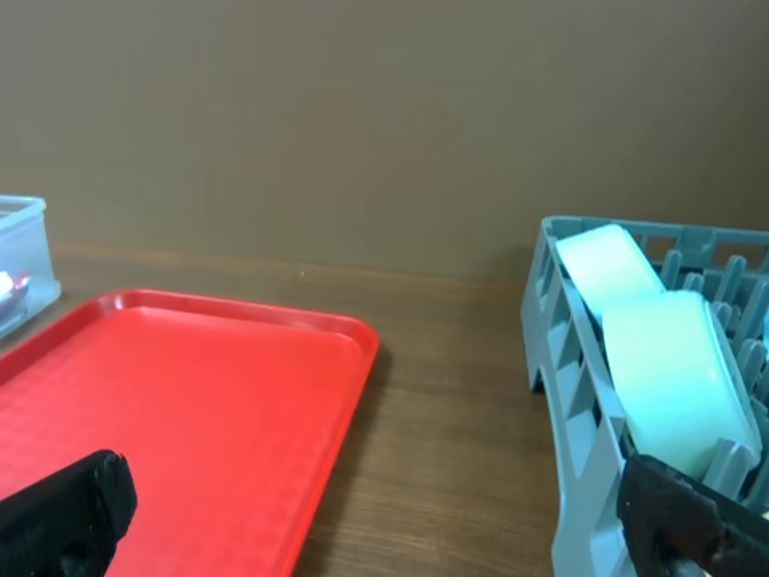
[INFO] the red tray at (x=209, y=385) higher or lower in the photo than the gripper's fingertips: higher
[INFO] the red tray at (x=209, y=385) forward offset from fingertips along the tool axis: 0.277 m
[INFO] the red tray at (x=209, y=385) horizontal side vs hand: left
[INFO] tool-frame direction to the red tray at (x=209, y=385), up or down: down
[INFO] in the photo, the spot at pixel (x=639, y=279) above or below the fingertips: above
